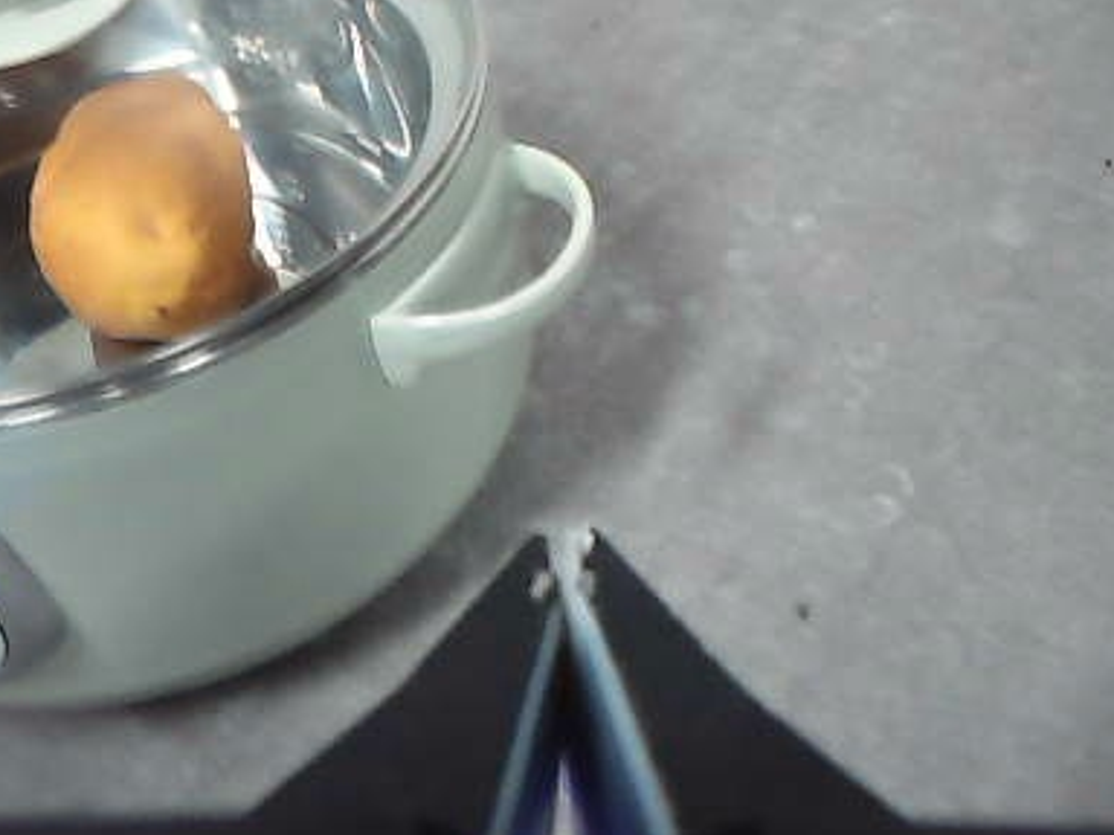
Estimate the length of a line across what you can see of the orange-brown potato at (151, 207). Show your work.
True span ≈ 6.1 cm
Opposite edges: (29, 229), (246, 191)
Span in the image = √((246 - 29)² + (229 - 191)²) = 220 px
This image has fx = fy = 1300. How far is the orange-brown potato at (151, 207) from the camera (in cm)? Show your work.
Distance from the camera = focal length · true span / span in the image = 1300 · 6.1 / 220 = 36.0 cm
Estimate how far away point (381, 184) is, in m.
0.421
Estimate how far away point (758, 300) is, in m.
0.469
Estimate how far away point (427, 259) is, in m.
0.317
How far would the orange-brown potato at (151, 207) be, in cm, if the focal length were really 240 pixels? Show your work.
Distance from the camera = focal length · true span / span in the image = 240 · 6.1 / 220 = 6.7 cm
